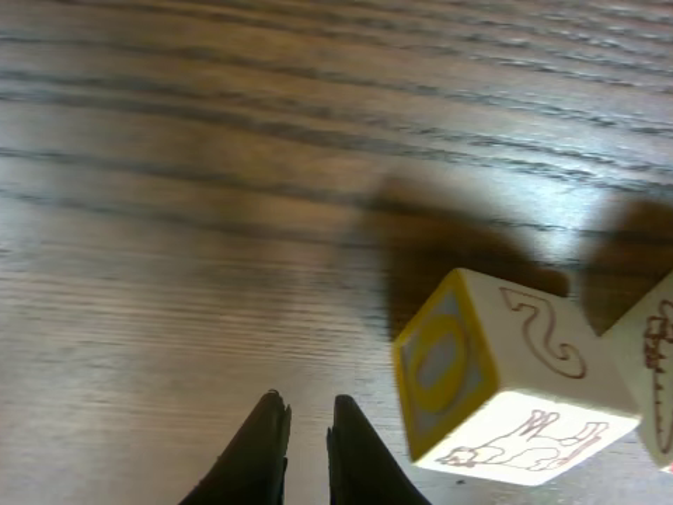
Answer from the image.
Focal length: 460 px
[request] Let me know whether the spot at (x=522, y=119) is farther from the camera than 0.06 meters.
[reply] yes
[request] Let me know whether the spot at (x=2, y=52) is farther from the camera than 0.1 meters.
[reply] no
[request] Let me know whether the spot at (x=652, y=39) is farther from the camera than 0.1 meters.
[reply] no
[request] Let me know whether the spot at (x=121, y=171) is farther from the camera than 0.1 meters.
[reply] no
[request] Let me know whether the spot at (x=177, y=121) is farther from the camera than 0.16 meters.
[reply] no
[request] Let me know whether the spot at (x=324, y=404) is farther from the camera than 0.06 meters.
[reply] yes
